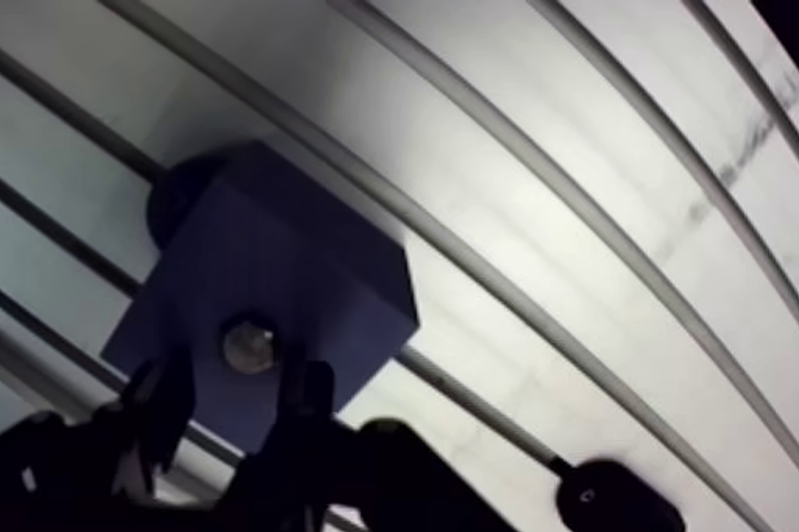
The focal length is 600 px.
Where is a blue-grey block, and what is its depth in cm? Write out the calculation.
Pixel: (276, 255)
Endpoints: (168, 240), (366, 382)
Apparent span = sqrt((366 - 168)**2 + (382 - 240)**2) = 244 px
Real span ~ 7.4 cm
Distance from the camera = focal length * real span / apparent span = 600 * 7.4 / 244 = 18.2 cm
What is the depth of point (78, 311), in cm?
25.7
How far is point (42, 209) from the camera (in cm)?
23.7
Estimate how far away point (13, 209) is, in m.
0.238
